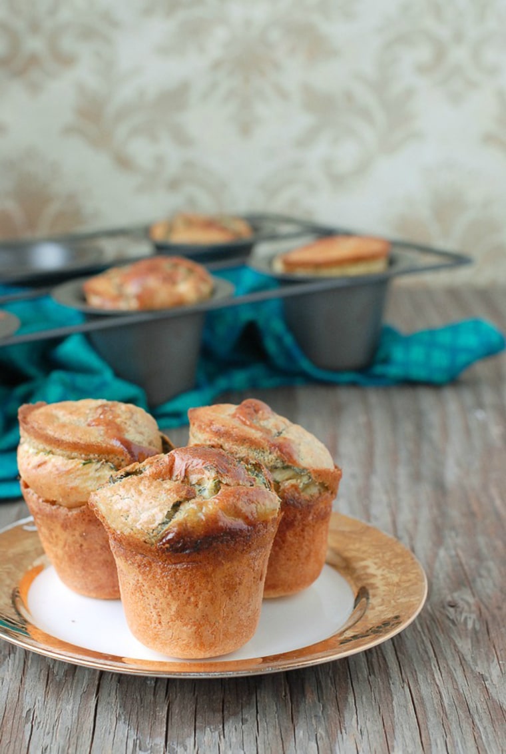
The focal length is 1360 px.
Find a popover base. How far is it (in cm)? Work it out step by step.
Pixel: (195, 594)
Opposite edges: (124, 609), (265, 576)
Size in pixels = √((265 - 124)² + (609 - 576)²) = 145 px
Real size ≈ 5.4 cm
Depth = focal length · real size / size in pixels = 1360 · 5.4 / 145 = 50.6 cm
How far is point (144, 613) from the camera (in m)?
0.52
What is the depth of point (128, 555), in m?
0.51
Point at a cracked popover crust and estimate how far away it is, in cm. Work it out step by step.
Pixel: (191, 548)
Opposite edges: (185, 449), (197, 657)
Size in pixels = √((197 - 185)² + (657 - 449)²) = 208 px
Real size ≈ 7.8 cm
Depth = focal length · real size / size in pixels = 1360 · 7.8 / 208 = 51.0 cm
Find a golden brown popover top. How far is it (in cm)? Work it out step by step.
Pixel: (186, 500)
Opposite edges: (91, 507), (273, 492)
Size in pixels = √((273 - 91)² + (507 - 492)²) = 183 px
Real size ≈ 6.8 cm
Depth = focal length · real size / size in pixels = 1360 · 6.8 / 183 = 50.5 cm
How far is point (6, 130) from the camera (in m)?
1.18
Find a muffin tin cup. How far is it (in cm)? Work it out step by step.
Pixel: (148, 341)
Opposite edges: (52, 297), (198, 356)
Size in pixels = √((198 - 52)² + (356 - 297)²) = 157 px
Real size ≈ 9.8 cm
Depth = focal length · real size / size in pixels = 1360 · 9.8 / 157 = 84.9 cm
